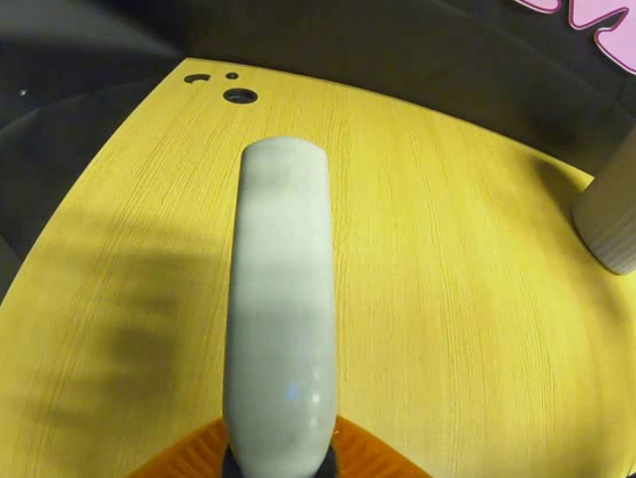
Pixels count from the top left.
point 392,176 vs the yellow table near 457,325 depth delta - 14.8 centimeters.
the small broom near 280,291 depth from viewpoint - 11.9 centimeters.
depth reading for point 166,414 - 23.6 centimeters.
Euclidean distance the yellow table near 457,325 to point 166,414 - 30.9 centimeters.
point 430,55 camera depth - 58.0 centimeters.
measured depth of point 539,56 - 50.6 centimeters.
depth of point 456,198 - 52.8 centimeters.
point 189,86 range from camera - 57.5 centimeters.
